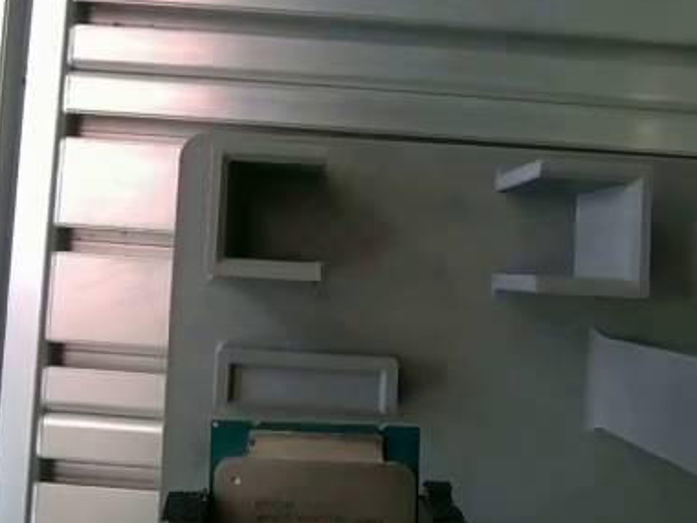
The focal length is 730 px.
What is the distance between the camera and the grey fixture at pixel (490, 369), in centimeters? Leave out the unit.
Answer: 25.2
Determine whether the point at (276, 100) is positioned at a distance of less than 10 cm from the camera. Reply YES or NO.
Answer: NO
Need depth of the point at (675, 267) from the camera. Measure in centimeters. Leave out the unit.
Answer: 26.0
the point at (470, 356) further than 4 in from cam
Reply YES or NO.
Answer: YES
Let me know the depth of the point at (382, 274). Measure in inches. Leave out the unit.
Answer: 9.8
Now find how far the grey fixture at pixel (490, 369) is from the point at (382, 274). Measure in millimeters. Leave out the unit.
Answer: 48
